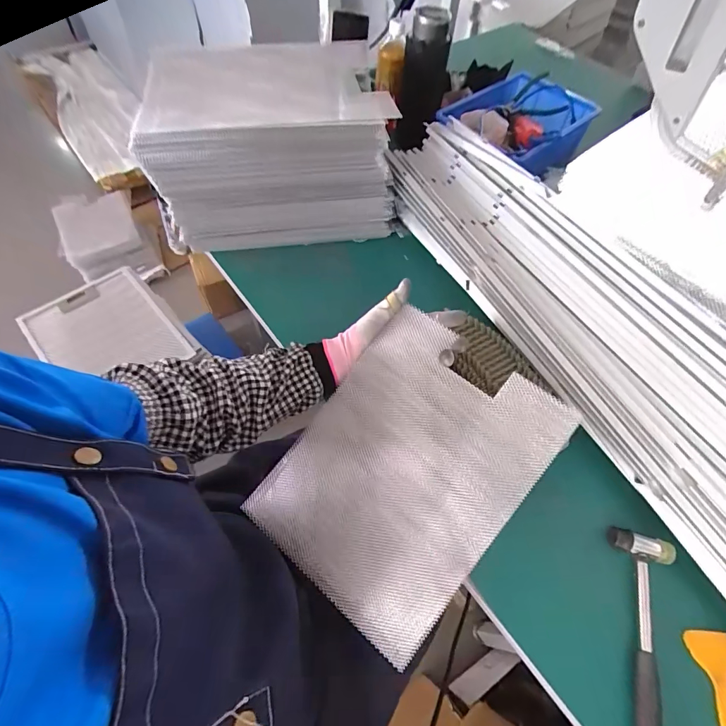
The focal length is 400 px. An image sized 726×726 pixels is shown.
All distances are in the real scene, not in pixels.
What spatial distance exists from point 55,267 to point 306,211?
1.39 metres

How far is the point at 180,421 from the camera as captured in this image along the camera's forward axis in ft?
1.29

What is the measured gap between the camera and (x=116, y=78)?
2.08 m

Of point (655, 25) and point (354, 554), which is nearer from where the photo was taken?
point (655, 25)

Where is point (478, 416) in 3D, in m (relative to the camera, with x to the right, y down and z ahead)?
(0.134, 0.061, 0.459)

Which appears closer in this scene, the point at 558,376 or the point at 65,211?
the point at 558,376

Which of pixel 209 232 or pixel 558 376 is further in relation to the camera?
pixel 209 232

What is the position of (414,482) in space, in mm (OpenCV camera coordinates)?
(60, 140, 464)

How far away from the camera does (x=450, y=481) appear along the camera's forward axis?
17.81 inches

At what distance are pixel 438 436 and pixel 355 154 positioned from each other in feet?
1.38

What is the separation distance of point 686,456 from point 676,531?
0.262 feet

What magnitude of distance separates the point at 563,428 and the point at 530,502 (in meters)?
0.14

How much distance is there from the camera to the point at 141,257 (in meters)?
1.63

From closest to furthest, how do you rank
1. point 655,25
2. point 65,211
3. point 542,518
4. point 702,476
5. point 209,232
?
1. point 655,25
2. point 702,476
3. point 542,518
4. point 209,232
5. point 65,211

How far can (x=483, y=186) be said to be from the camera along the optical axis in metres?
0.63

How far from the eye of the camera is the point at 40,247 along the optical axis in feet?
5.01

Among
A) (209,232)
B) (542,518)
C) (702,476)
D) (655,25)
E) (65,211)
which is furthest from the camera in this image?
(65,211)

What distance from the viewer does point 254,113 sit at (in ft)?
1.94

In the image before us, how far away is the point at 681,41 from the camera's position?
267mm

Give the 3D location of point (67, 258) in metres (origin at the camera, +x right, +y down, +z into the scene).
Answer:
(-1.129, -0.400, 1.515)

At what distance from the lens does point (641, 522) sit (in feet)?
1.48

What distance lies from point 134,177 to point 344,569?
2054 millimetres

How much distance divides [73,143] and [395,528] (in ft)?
7.95
